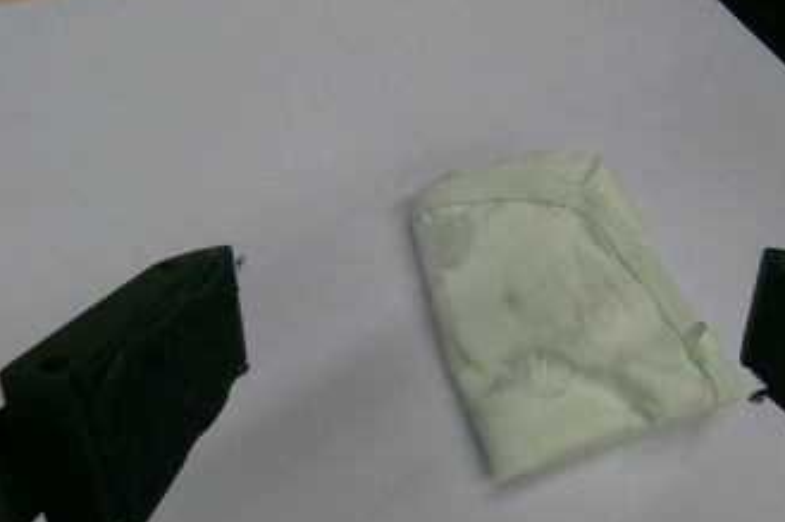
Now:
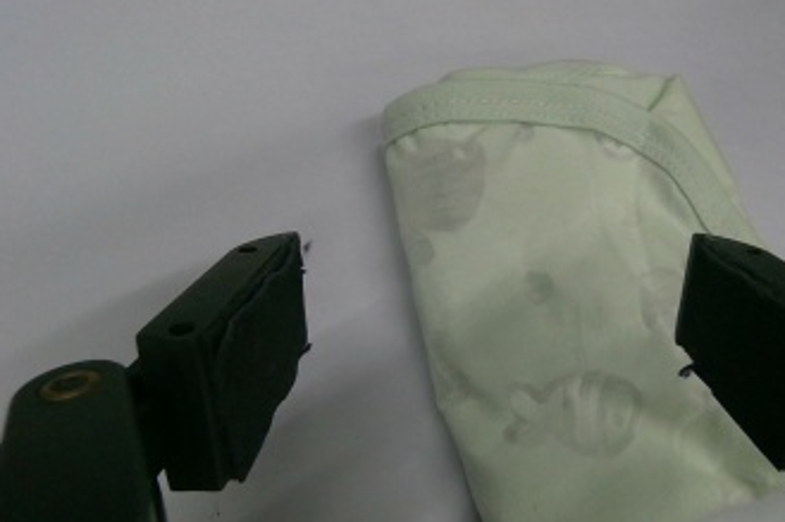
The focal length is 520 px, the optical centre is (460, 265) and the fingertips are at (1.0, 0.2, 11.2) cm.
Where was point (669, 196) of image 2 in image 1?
[596, 239]
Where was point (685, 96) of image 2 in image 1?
[608, 171]
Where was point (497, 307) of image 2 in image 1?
[484, 313]
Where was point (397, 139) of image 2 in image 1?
[419, 216]
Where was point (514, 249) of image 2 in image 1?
[494, 277]
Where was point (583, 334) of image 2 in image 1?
[537, 327]
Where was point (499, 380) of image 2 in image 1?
[487, 356]
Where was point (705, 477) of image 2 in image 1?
[616, 411]
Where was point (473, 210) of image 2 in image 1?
[468, 256]
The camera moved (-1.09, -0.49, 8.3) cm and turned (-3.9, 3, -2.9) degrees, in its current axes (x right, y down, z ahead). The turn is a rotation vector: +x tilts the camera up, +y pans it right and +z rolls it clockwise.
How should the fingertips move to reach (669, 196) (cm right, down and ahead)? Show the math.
In image 1: (596, 239)
Lens distortion: small
Corrected for the turn = (596, 239) rotated by (3.9, -3, 2.9) degrees = (570, 210)
Disparity in x = 570 − 669 = -99 px
Pixels from centre = 570 − 460 = 110 px
Depth = (focal length × move right − pixels from centre × move ahead) / disparity = (520 × (-1.09) − 110 × 8.3) / (-99) = (-566.8 − 913) / (-99) = -1479.8 / (-99) = 14.9 cm
Right of the camera = (x − centre x) × depth / focal length = (669 − 460) × 14.9 / 520 = 6.0 cm
Down from the camera = (y − centre y) × depth / focal length = (196 − 265) × 14.9 / 520 = -2.0 cm
From the fingertips = (right, down, depth) − fingertips = (6.0, -2.0, 14.9) − (1.0, 0.2, 11.2) = (5.0, -2.2, 3.7) cm
Between the fingers? no
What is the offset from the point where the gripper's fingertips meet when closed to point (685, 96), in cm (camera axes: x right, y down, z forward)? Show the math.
In image 1: (608, 171)
Lens distortion: small
Corrected for the turn = (608, 171) rotated by (3.9, -3, 2.9) degrees = (586, 142)
Disparity in x = 586 − 685 = -99 px
Pixels from centre = 586 − 460 = 126 px
Depth = (focal length × move right − pixels from centre × move ahead) / disparity = (520 × (-1.09) − 126 × 8.3) / (-99) = (-566.8 − 1045.8) / (-99) = -1612.6 / (-99) = 16.3 cm
Right of the camera = (x − centre x) × depth / focal length = (685 − 460) × 16.3 / 520 = 7.1 cm
Down from the camera = (y − centre y) × depth / focal length = (96 − 265) × 16.3 / 520 = -5.3 cm
From the fingertips = (right, down, depth) − fingertips = (7.1, -5.3, 16.3) − (1.0, 0.2, 11.2) = (6.1, -5.5, 5.1) cm
Between the fingers? no
